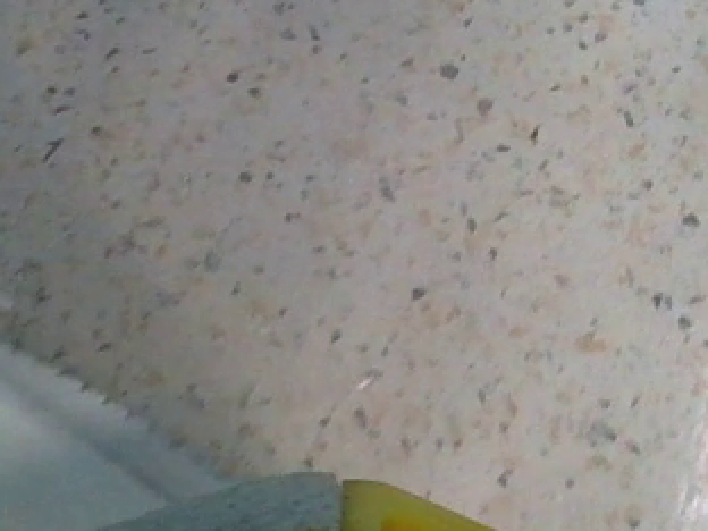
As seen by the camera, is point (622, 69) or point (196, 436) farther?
point (622, 69)

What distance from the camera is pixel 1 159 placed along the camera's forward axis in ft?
0.552

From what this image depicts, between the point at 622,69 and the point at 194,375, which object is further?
the point at 622,69

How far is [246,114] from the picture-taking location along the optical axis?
17.5 centimetres

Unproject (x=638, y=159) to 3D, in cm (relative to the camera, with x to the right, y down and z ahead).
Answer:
(5.9, -2.2, 18.3)

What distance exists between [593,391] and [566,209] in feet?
0.118

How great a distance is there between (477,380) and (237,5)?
0.293 feet

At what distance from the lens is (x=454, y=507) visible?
6.56 inches

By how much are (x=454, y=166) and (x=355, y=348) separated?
0.042 meters

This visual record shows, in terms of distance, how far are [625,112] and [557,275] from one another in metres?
0.039

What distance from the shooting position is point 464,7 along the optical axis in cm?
18.4

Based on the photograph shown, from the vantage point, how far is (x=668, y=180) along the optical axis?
18.3cm

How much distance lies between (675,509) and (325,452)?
67 millimetres

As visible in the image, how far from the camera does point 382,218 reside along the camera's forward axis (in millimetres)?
175

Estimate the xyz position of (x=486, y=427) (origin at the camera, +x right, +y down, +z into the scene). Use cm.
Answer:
(2.5, 3.0, 17.0)

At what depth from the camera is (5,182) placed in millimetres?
167

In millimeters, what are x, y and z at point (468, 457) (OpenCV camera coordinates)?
(21, 36, 168)

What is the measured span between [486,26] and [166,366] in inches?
3.76

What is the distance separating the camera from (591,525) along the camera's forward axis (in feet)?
0.554

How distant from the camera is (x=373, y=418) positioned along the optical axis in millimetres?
168

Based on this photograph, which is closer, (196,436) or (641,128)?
(196,436)
